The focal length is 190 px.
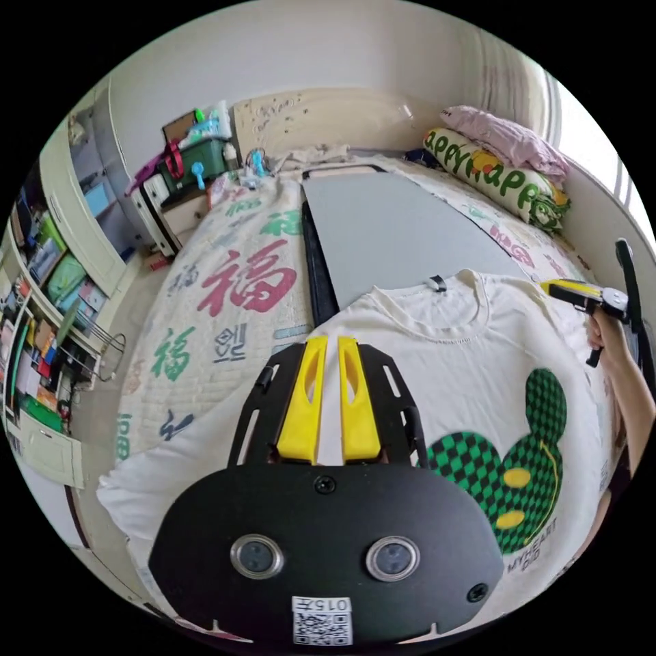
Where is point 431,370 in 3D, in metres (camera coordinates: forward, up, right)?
(0.256, -0.052, 0.150)

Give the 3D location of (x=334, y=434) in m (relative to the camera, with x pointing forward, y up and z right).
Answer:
(0.231, -0.129, 0.007)

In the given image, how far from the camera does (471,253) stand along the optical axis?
0.400m

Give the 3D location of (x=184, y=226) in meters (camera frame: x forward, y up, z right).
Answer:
(1.198, 0.921, -1.232)

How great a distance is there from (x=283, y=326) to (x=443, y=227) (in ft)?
1.803

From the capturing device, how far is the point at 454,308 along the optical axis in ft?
1.005

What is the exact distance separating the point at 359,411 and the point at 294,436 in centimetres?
2.8

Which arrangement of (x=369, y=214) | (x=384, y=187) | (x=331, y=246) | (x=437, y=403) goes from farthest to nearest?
1. (x=384, y=187)
2. (x=369, y=214)
3. (x=331, y=246)
4. (x=437, y=403)

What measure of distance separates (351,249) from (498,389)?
16.16 inches

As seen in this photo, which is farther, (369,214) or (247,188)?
(247,188)

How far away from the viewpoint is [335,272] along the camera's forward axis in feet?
1.257

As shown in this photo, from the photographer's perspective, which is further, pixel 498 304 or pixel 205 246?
pixel 205 246

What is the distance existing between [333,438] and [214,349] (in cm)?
27.1

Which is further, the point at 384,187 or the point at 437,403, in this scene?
the point at 384,187

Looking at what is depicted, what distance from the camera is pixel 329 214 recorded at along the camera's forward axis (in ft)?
1.765

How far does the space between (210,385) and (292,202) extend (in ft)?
2.372

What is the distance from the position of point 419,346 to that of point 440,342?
0.126 feet

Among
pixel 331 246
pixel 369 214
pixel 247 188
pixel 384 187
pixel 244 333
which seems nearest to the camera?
pixel 244 333

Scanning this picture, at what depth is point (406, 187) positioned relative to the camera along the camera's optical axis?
0.683 metres

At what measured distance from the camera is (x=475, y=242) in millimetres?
427

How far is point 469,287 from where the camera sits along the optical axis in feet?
1.086

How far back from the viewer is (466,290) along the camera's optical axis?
0.328m

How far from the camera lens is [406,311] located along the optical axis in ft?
1.008
